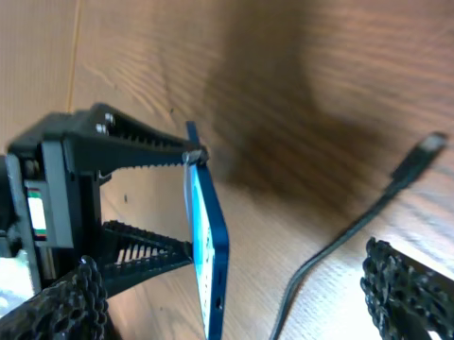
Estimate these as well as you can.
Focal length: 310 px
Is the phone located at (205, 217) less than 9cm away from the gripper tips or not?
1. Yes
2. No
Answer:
1
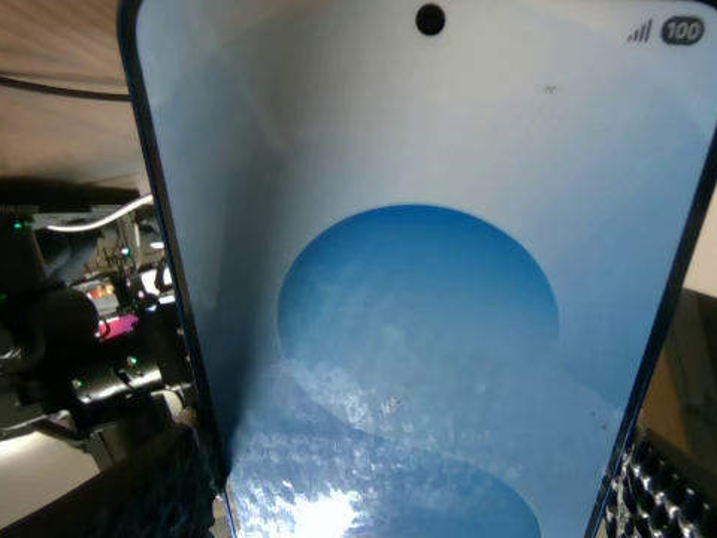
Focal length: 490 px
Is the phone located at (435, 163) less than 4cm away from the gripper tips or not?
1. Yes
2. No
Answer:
2
